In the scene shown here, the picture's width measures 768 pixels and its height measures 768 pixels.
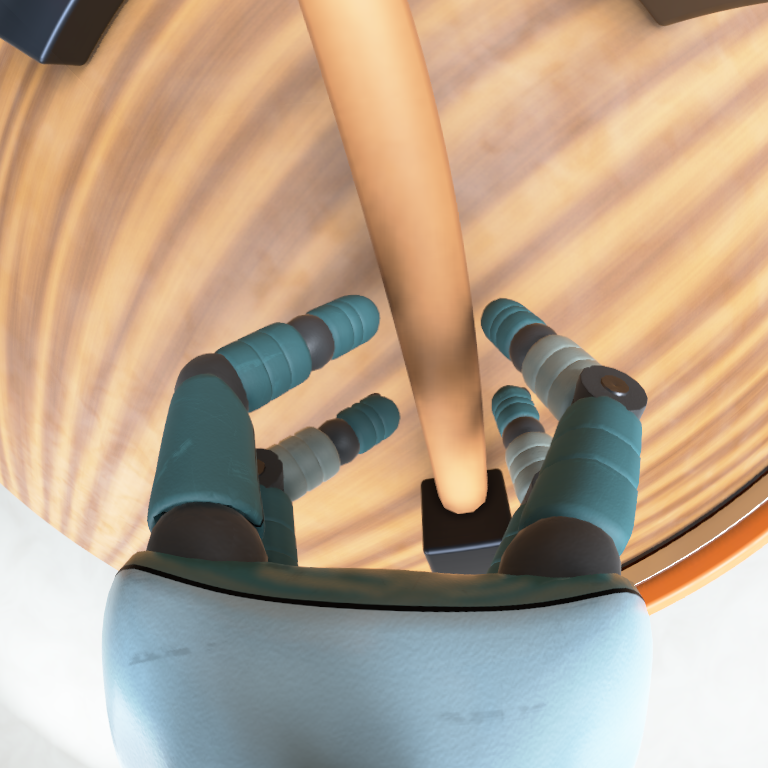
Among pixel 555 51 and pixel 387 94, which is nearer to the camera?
pixel 387 94

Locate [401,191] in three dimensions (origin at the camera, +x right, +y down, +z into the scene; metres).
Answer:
(0.004, -0.049, 0.085)

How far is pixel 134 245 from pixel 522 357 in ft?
0.727

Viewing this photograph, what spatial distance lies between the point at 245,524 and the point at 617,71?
0.773ft

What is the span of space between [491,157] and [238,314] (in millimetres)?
165

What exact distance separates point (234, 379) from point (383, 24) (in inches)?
3.63

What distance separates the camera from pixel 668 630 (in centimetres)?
138.3

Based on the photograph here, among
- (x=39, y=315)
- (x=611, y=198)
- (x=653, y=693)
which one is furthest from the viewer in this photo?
(x=653, y=693)

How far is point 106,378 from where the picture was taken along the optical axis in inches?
9.33

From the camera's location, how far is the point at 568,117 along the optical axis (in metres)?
0.130

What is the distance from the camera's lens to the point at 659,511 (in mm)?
315

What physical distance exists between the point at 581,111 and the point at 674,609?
2660 mm

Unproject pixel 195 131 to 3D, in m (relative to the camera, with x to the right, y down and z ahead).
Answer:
(-0.098, -0.132, 0.140)

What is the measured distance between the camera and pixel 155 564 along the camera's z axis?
33mm

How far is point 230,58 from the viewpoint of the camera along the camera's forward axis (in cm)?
11.7

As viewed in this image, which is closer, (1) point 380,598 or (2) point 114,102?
(1) point 380,598

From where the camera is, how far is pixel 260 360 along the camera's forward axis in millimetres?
82

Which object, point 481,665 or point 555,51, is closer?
point 481,665

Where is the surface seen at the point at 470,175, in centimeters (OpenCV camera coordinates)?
(4.2, -10.1, 15.4)

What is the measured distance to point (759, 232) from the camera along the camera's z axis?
0.139m

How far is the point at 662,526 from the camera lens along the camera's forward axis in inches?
13.24

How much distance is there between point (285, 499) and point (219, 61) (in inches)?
7.97

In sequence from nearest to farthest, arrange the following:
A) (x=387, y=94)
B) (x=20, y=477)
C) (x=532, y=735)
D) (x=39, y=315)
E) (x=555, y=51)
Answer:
(x=532, y=735)
(x=387, y=94)
(x=555, y=51)
(x=39, y=315)
(x=20, y=477)
